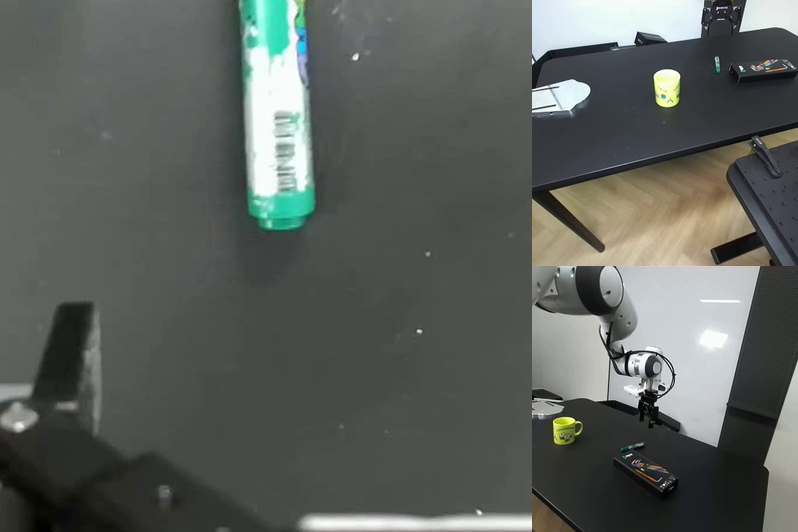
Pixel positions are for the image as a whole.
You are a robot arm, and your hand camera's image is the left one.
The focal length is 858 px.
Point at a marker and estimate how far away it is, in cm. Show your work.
Location: (278, 43)
Opposite edges: (241, 21), (303, 18)
Apparent size = sqrt((303 - 241)**2 + (21 - 18)**2) = 62 px
Actual size ~ 1.7 cm
Depth = focal length * actual size / apparent size = 858 * 1.7 / 62 = 23.5 cm
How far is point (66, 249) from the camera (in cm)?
27.5
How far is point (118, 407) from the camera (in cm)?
28.9
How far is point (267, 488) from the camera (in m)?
0.29
